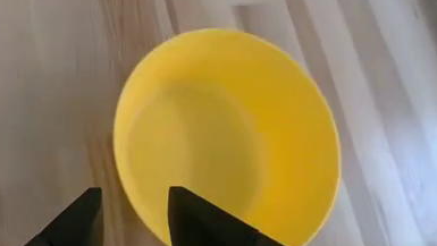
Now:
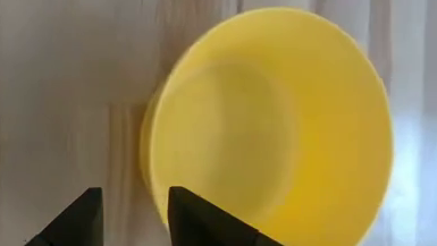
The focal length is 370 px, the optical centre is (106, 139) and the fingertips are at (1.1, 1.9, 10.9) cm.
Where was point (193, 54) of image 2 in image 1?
[139, 80]
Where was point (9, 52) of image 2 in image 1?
out of view
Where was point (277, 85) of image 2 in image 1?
[228, 97]
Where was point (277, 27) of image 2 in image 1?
[204, 46]
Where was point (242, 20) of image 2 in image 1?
[172, 45]
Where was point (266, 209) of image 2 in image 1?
[247, 212]
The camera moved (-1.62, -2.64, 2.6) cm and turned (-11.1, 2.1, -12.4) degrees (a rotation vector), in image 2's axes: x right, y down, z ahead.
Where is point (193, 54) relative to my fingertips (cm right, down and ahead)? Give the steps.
Same point in image 1: (139, 80)
Lens distortion: small
Without the rotation = (139, 80) rotated by (11.1, -2.1, 12.4) degrees = (147, 12)
Parallax in x = 147 - 193 = -46 px
Pixels from centre = 147 - 106 = 41 px
Depth = (focal length * move right - pixels from centre * move ahead) / parallax = (370 * (-1.62) - 41 * 2.6) / (-46) = (-599.4 - 106.6) / (-46) = -706 / (-46) = 15.3 cm
Right of the camera = (x - centre x) * depth / focal length = (193 - 106) * 15.3 / 370 = 3.6 cm
Down from the camera = (y - centre y) * depth / focal length = (54 - 139) * 15.3 / 370 = -3.5 cm
From the fingertips = (right, down, depth) - fingertips = (3.6, -3.5, 15.3) - (1.1, 1.9, 10.9) = (2.5, -5.4, 4.4) cm
Between the fingers? no
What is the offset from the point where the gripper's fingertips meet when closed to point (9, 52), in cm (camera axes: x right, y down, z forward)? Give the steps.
Same point in image 1: out of view, so can't triangulate
Depth by eye ~ 17.0 cm
Right of the camera = (x - centre x) * depth / focal length = (9 - 106) * 17.0 / 370 = -4.5 cm
Down from the camera = (y - centre y) * depth / focal length = (52 - 139) * 17.0 / 370 = -4.0 cm
From the fingertips = (right, down, depth) - fingertips = (-4.5, -4.0, 17.0) - (1.1, 1.9, 10.9) = (-5.6, -5.9, 6.1) cm
Between the fingers? no
